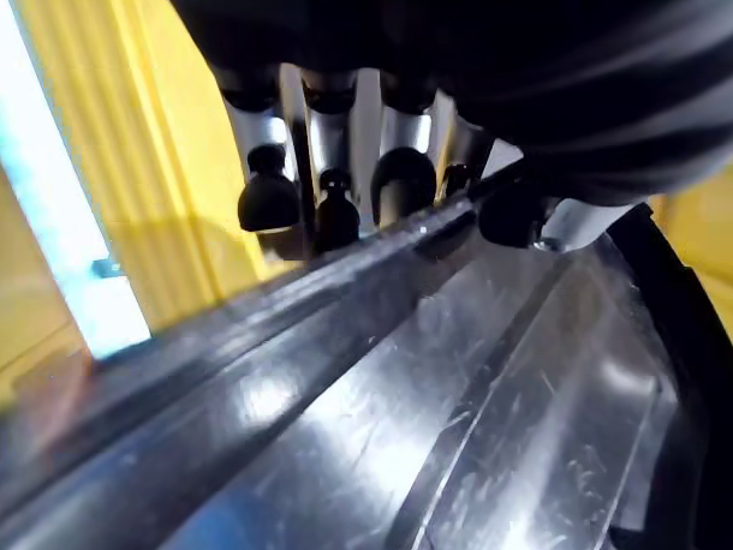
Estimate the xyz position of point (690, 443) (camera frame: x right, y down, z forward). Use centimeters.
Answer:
(11.4, 6.0, 12.8)

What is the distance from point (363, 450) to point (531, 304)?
2.88 inches

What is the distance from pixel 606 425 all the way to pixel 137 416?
126 millimetres

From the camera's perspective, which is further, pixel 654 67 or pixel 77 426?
pixel 77 426

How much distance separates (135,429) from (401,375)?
5.3cm

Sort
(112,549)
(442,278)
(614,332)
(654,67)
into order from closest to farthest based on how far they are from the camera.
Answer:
(654,67), (112,549), (442,278), (614,332)

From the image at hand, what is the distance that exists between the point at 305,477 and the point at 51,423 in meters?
0.05

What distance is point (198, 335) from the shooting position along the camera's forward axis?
2.47 inches

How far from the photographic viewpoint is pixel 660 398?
13.2cm

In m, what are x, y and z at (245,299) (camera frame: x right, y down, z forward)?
(-0.022, 0.004, 0.067)

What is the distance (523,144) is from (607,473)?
0.10 metres

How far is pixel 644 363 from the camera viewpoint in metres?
0.14

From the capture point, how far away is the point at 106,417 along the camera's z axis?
7.2 centimetres

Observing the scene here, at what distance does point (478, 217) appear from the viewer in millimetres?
87

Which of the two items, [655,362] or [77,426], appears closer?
[77,426]

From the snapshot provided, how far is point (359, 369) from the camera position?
0.08 m

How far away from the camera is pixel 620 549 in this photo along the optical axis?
0.288 feet

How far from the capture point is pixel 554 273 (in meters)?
0.13

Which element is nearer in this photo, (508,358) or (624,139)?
(624,139)

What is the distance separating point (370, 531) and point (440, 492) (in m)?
0.02

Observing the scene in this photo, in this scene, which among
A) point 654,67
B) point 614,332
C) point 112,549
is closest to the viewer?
point 654,67

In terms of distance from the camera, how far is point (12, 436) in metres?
0.06

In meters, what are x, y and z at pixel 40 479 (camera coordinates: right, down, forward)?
(-0.055, 0.035, 0.061)
